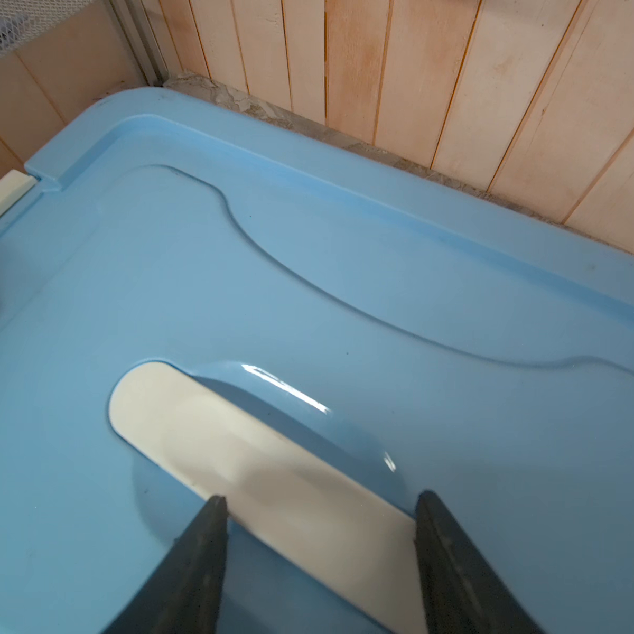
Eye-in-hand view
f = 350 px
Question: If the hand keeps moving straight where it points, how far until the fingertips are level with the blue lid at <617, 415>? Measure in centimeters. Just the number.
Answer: 1.9

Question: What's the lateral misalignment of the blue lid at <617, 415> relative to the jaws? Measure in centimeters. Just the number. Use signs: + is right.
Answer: +9.1

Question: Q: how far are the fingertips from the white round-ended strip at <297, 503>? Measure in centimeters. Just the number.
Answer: 0.6

